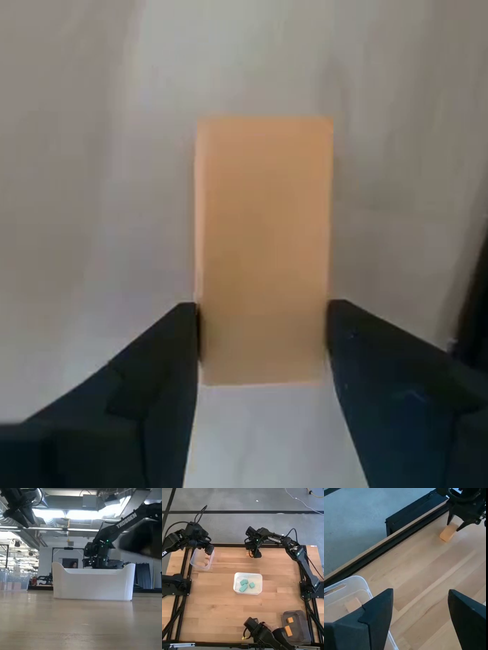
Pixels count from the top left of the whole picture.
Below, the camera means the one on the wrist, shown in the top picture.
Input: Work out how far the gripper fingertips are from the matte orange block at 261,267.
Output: About 2.0 centimeters from the matte orange block at 261,267.
